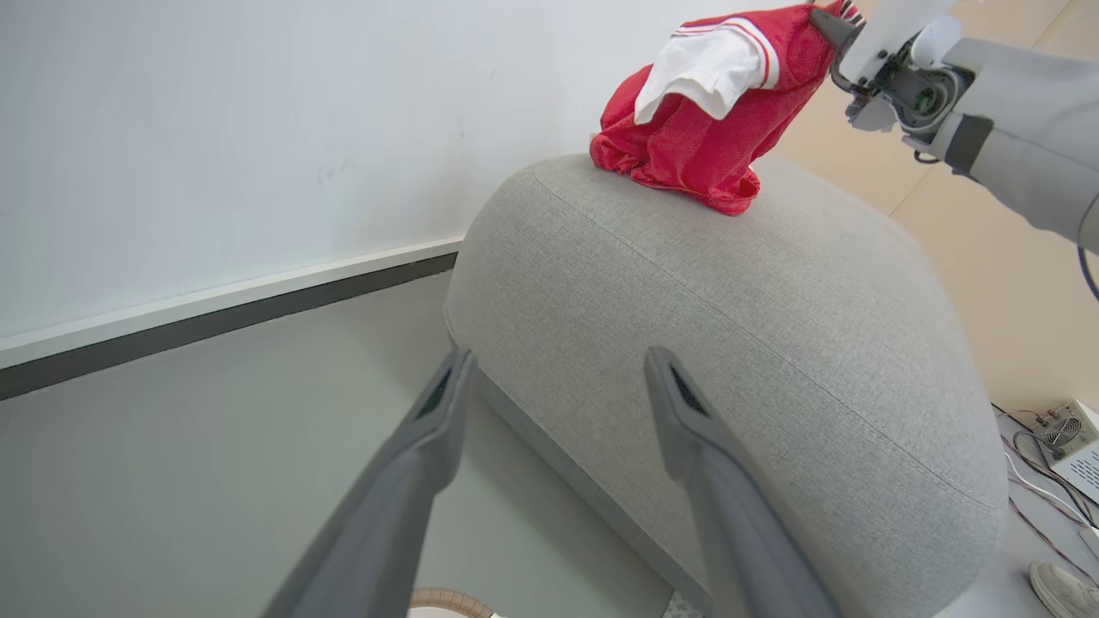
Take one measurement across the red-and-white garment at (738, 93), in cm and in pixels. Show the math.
Real span ≈ 13.8 cm
Opposite edges: (662, 48), (789, 123)
Apparent span = √((789 − 662)² + (123 − 48)²) = 147 px
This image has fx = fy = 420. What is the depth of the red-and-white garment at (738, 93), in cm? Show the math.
Distance = focal length × real span ÷ apparent span = 420 × 13.8 ÷ 147 = 39.4 cm
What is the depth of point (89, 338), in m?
0.41
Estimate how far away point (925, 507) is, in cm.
29.2
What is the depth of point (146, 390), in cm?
44.3
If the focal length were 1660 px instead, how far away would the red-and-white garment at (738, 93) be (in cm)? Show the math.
Distance = focal length × real span ÷ apparent span = 1660 × 13.8 ÷ 147 = 155.8 cm
